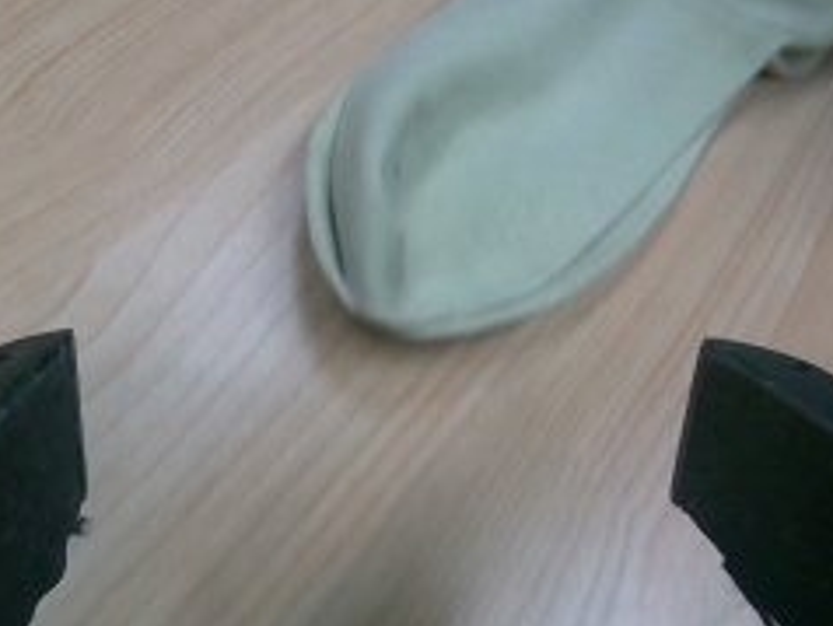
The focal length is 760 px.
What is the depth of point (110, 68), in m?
0.188
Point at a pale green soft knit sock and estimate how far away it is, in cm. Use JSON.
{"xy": [509, 141], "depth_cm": 18.0}
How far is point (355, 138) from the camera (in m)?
0.160
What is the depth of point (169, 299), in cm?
15.8
